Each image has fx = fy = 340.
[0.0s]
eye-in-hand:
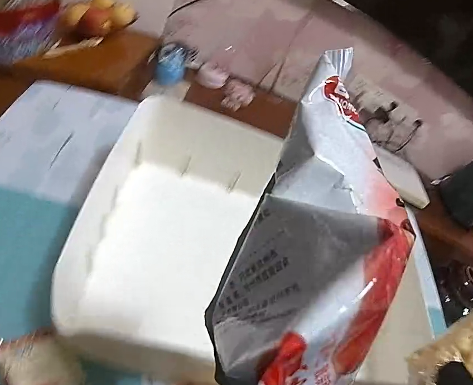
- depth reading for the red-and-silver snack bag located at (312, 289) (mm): 64
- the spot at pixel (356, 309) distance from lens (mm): 60
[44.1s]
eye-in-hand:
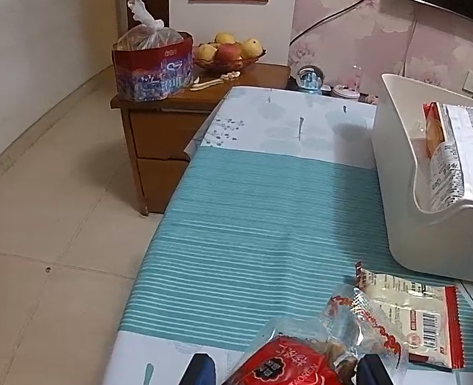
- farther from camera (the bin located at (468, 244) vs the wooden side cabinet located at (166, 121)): wooden side cabinet
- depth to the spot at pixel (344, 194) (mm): 323
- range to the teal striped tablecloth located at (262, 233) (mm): 280
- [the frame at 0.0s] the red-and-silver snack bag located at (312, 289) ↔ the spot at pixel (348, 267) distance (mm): 9
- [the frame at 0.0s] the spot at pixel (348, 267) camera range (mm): 62
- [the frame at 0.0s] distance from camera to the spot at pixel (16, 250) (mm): 288
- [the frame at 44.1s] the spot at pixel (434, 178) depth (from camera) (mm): 265
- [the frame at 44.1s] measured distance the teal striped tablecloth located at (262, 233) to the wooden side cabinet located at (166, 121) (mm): 803
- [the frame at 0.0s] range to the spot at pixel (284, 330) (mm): 63
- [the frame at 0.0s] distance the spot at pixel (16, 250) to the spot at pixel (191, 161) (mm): 227
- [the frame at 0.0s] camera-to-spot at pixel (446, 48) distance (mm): 1084
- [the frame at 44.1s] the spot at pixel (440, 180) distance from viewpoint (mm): 250
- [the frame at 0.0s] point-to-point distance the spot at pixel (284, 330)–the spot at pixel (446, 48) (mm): 1426
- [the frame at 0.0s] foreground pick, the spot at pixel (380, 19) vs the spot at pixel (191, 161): spot at pixel (191, 161)
